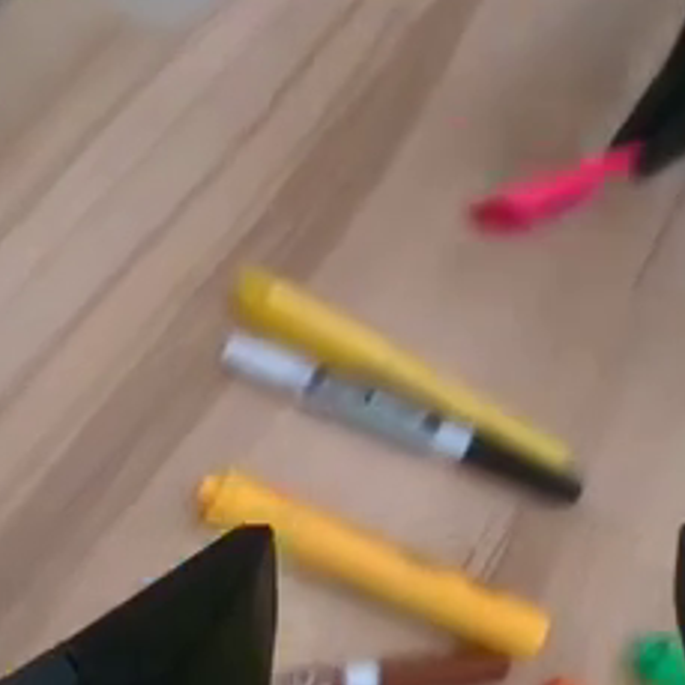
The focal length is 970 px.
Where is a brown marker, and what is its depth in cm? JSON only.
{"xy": [324, 683], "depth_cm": 29.5}
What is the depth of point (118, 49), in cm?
35.4
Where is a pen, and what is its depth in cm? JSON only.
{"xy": [264, 363], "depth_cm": 32.4}
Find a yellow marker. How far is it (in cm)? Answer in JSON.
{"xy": [345, 551], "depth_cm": 30.4}
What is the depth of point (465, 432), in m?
0.342
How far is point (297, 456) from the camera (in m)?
0.325
